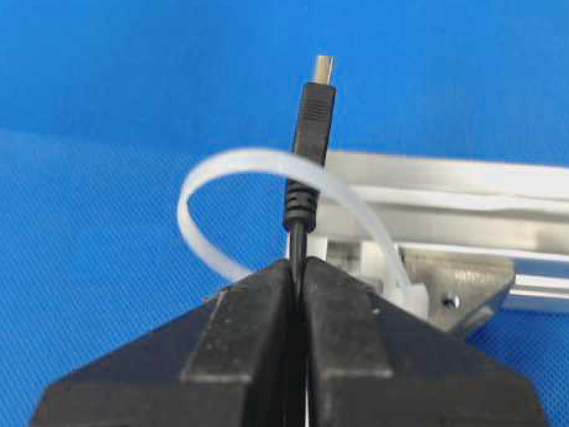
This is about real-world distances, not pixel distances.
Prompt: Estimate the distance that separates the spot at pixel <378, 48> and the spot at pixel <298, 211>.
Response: 113 mm

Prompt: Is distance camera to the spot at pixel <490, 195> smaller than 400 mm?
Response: yes

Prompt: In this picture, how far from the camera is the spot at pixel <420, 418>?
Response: 76 mm

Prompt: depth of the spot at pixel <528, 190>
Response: 195 mm

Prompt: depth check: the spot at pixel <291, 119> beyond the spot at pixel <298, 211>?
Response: yes

